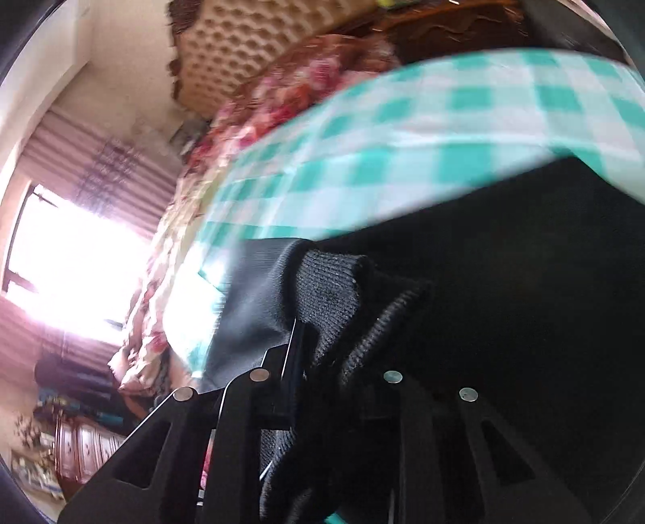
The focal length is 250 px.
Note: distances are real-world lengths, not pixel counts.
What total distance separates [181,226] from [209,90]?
59.27 inches

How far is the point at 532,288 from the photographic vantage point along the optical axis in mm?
110

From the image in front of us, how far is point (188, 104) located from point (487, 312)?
2608 millimetres

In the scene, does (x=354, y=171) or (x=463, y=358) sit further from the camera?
(x=354, y=171)

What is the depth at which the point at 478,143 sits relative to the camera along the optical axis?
0.187 m

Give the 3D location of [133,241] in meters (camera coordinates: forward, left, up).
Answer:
(1.908, 1.874, 0.257)

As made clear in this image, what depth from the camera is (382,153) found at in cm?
27.3

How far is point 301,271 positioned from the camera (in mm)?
134

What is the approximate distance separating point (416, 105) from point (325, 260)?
288 mm

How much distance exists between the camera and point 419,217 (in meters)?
0.174

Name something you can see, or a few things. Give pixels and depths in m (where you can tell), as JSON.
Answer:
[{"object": "checked sheet", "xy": [403, 153], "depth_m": 0.249}, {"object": "green-and-white checked bedspread", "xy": [403, 133], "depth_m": 0.262}, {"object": "black pants", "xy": [504, 282], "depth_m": 0.125}, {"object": "tufted tan headboard", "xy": [250, 44]}]

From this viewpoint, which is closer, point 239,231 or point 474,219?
point 474,219

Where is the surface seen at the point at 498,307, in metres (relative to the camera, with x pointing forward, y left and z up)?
(0.124, -0.106, -0.024)

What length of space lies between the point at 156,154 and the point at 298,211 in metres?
2.570

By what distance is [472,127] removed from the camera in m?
0.197

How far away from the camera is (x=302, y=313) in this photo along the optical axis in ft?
0.411

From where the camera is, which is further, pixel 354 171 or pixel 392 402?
pixel 354 171

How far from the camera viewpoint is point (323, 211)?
303mm
